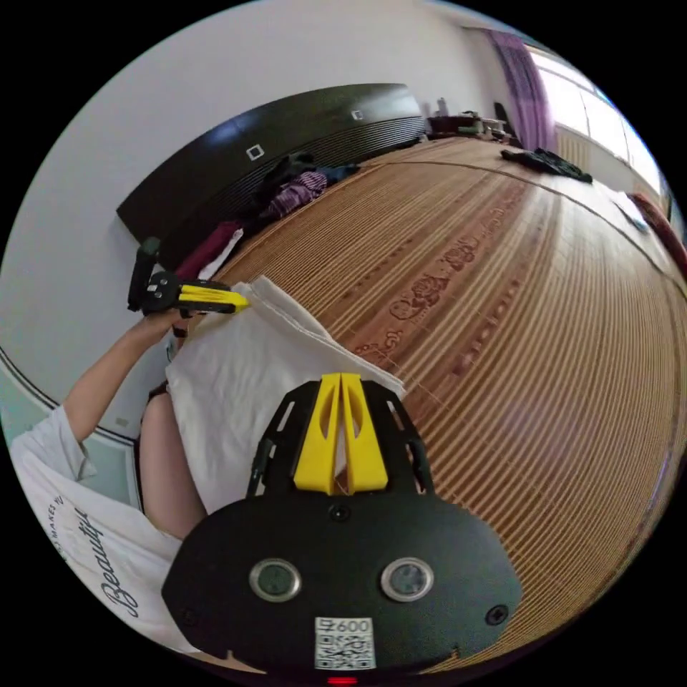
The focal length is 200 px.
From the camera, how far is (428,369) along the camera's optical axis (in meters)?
0.221

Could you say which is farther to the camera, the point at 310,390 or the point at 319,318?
the point at 319,318

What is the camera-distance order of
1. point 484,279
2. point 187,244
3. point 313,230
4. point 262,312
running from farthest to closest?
1. point 187,244
2. point 313,230
3. point 262,312
4. point 484,279

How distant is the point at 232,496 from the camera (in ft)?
0.626

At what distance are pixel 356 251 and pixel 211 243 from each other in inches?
24.55

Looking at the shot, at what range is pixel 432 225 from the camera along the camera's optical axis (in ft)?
1.115

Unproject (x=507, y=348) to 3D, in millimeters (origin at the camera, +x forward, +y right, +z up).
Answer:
(190, 195, 6)

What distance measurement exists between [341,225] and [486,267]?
0.371 m

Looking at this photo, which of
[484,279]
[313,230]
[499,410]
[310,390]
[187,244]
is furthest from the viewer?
[187,244]

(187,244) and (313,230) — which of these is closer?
(313,230)

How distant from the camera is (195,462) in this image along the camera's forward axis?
0.763 ft

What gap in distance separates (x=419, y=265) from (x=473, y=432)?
10.26 inches

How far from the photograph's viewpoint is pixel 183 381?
34.0cm

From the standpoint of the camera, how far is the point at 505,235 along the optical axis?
0.857 ft

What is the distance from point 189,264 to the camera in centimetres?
60.0

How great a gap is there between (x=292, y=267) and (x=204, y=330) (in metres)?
0.250

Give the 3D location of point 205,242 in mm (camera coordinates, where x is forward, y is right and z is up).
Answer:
(647, -565, 453)

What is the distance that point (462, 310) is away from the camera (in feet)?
0.774

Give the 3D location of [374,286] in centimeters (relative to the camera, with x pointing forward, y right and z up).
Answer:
(31.6, 5.2, 10.8)

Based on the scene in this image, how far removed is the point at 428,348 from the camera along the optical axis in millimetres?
233

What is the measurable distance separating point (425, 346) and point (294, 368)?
16.3 centimetres

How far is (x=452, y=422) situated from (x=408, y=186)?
0.650 m

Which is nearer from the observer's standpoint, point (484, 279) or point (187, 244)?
point (484, 279)
